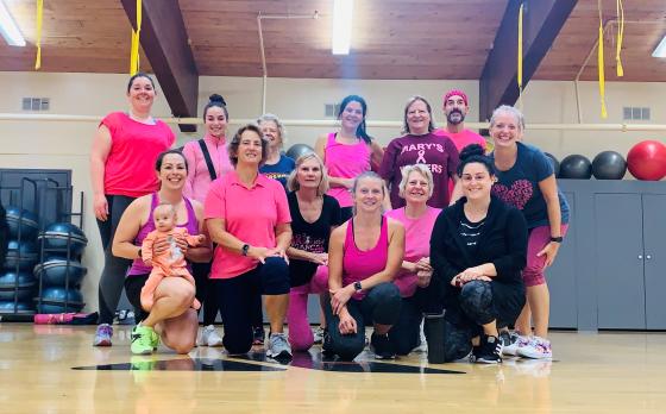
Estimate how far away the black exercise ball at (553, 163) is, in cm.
723.6
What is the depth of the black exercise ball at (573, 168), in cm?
729.7
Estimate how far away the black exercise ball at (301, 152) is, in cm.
703.9
